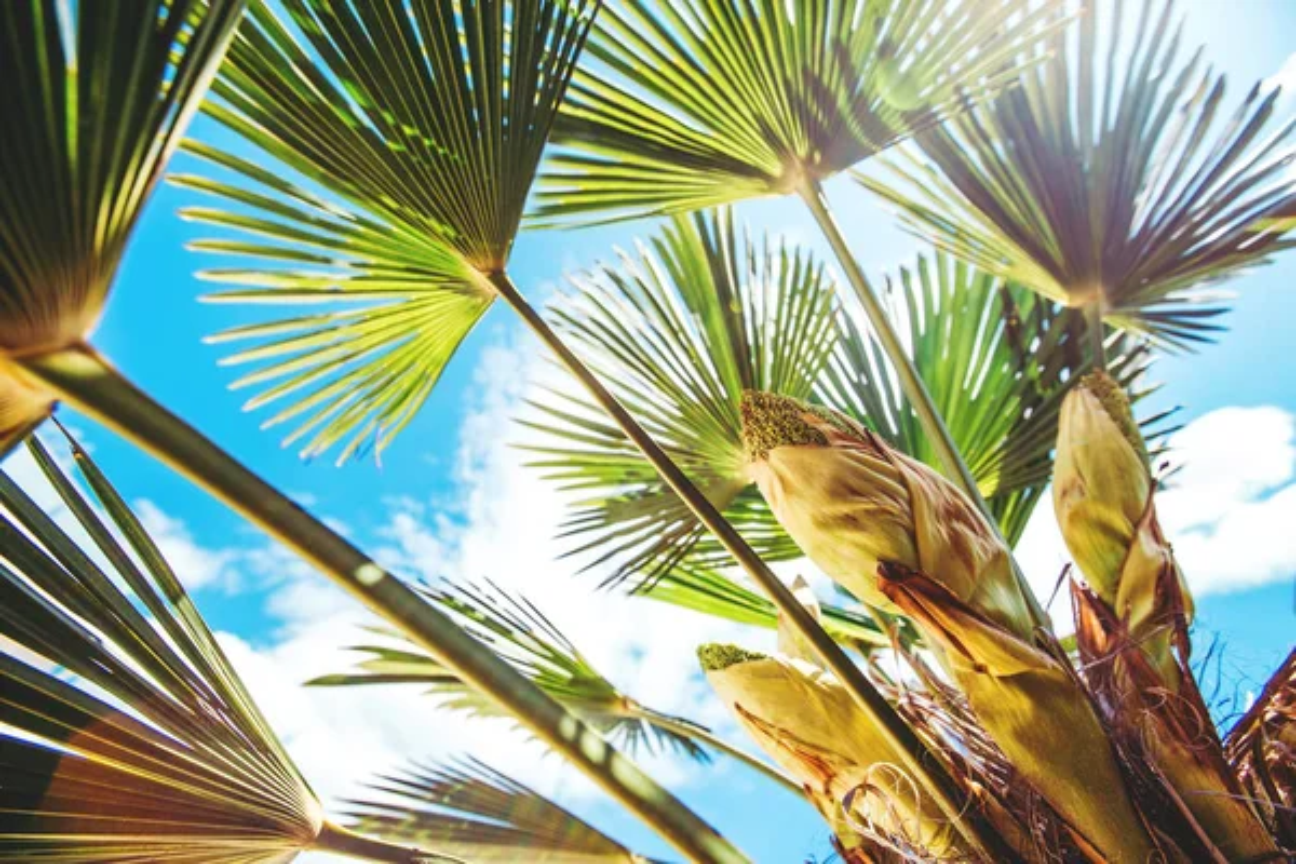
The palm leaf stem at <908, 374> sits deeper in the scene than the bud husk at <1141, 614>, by 20.9cm.
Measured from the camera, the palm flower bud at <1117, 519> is 83.6cm away.
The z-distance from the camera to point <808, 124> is 115.1cm.
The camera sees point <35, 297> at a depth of 56.2cm.
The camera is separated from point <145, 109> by 57.9cm.
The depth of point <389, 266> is 105.9cm.
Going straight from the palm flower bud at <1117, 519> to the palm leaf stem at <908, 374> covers 24.6cm.
